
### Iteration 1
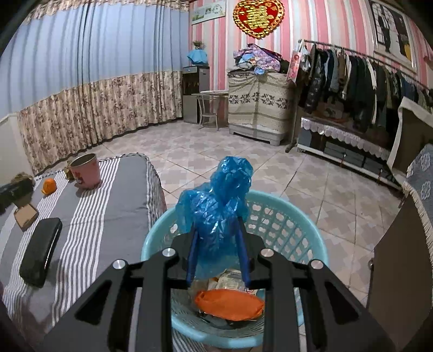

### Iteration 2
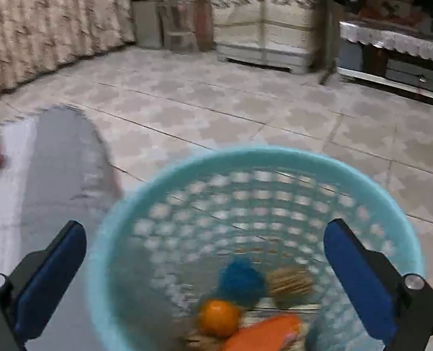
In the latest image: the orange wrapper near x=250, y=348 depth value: 28 cm.
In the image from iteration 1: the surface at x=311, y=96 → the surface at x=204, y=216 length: 174 cm.
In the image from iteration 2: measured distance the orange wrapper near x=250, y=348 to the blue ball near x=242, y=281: 10 cm.
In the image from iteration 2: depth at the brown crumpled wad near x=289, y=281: 34 cm.
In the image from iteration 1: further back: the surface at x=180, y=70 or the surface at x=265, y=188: The surface at x=180, y=70.
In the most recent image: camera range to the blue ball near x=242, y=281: 36 cm.
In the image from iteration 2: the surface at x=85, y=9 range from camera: 223 cm.
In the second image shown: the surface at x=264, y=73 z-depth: 192 cm.
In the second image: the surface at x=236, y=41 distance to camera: 196 cm.
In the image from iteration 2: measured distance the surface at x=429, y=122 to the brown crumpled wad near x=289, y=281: 151 cm.
